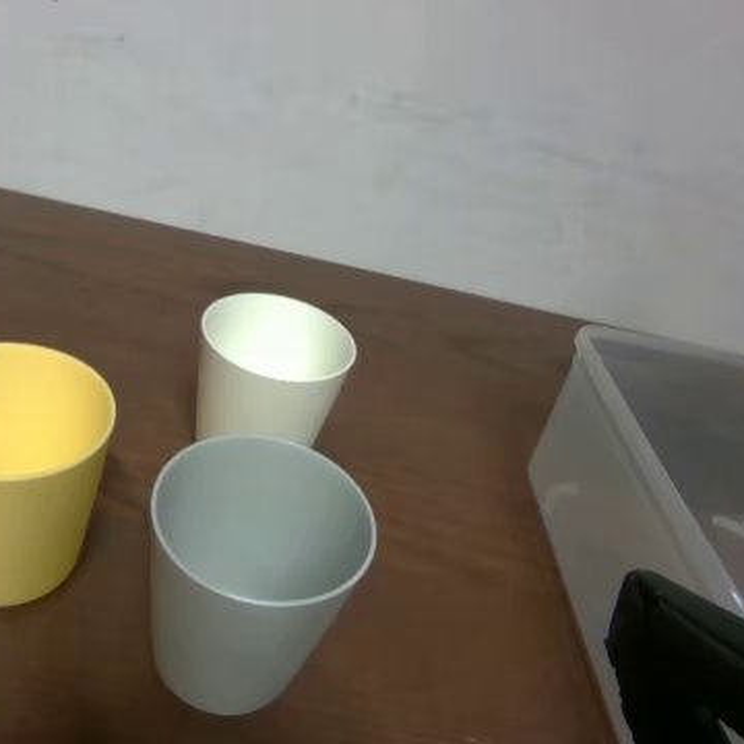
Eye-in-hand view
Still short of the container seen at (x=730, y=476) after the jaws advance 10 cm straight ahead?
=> yes
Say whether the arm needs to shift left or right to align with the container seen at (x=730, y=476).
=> To grasp the container seen at (x=730, y=476), the jaws have to slide right.
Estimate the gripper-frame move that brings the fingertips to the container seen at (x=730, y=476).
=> The hand-frame displacement from the fingertips to the container seen at (x=730, y=476) is 27.9 cm right, 16.5 cm down and 27.1 cm forward.
